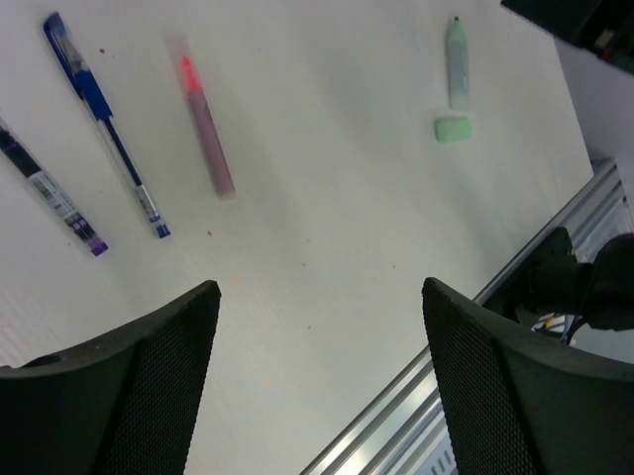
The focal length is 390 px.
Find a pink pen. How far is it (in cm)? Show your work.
Pixel: (208, 134)
Opposite edges: (183, 56), (228, 198)
Size in pixels = sqrt((228 - 183)^2 + (198 - 56)^2) = 149 px
Real size: about 10.5 cm
Depth = focal length * real size / size in pixels = 390 * 10.5 / 149 = 27.5 cm
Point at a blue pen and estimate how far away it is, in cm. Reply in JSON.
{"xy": [84, 84], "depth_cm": 23.8}
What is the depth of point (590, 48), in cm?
24.5
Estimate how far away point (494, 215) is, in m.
0.458
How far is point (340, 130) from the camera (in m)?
0.346
